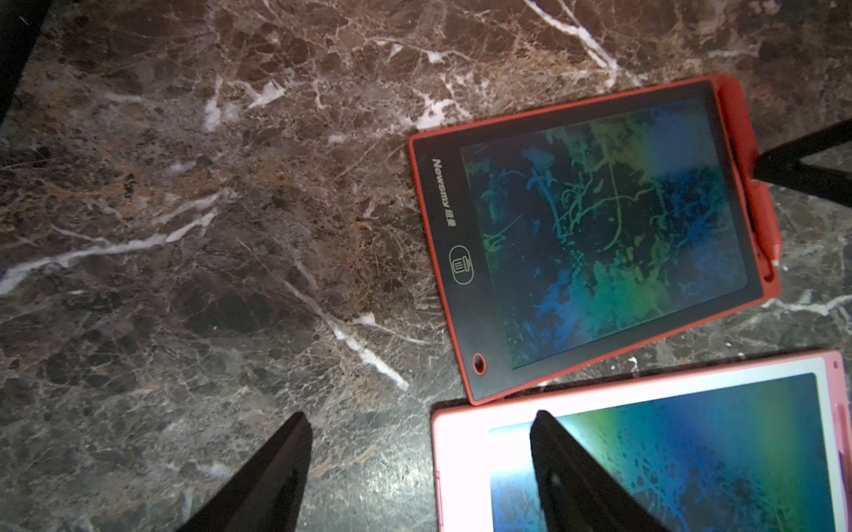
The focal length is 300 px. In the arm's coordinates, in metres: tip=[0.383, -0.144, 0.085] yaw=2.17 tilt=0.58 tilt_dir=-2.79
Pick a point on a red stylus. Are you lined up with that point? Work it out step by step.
Red stylus: pixel (766, 220)
Spot straight below the gripper: (400, 371)
Gap right in the image ≈ 0.240 m
Gap up in the image ≈ 0.082 m
Image right, in the arm's axes = (cos(yaw), sin(yaw)) = (cos(2.17), sin(2.17)) = (-0.564, 0.826)
Image up, in the arm's axes = (-sin(yaw), cos(yaw)) = (-0.826, -0.564)
Move = gap right * image right + gap up * image up = 0.240 * (-0.564, 0.826) + 0.082 * (-0.826, -0.564) = (-0.203, 0.152) m
Goal = tip + move = (0.383, -0.144) + (-0.203, 0.152) = (0.180, 0.008) m
Distance to move = sqrt((-0.203)^2 + 0.152^2) = 0.254 m
Lined up (within 0.02 m)? 0.254 >= 0.02, so no
